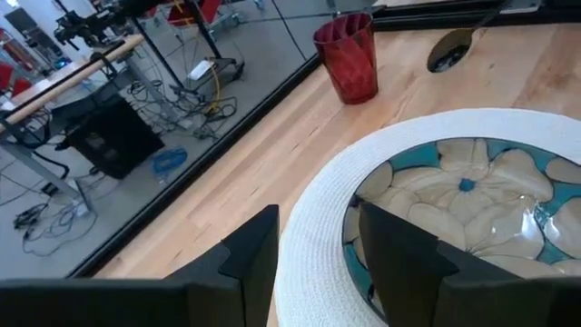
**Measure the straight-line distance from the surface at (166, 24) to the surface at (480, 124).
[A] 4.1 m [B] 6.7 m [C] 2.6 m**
A

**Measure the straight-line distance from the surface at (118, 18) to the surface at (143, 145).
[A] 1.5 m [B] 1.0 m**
B

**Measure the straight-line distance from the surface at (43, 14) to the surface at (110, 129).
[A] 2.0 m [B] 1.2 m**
A

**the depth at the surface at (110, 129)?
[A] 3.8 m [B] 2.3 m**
B

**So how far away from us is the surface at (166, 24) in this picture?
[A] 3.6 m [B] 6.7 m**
A

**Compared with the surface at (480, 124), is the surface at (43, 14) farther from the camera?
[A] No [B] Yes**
B

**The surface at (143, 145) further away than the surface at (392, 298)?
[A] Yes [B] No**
A

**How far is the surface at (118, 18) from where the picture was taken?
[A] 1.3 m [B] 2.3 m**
B

